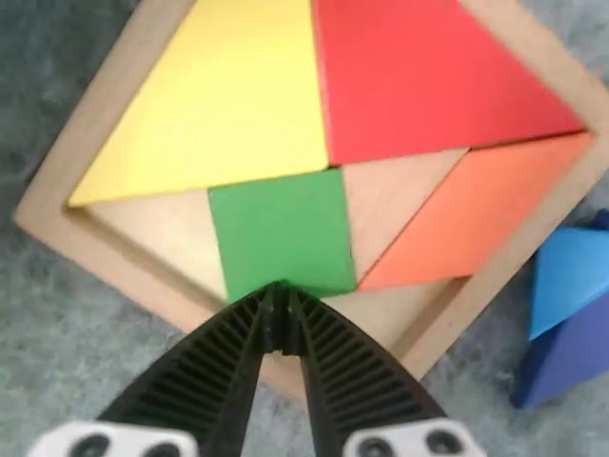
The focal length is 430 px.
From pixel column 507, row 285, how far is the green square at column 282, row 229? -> roughly 7.3 cm
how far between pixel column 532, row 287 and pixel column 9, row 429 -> roughly 17.2 cm
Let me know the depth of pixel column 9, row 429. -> roughly 13.6 cm
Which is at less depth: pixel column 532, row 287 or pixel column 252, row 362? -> pixel column 252, row 362
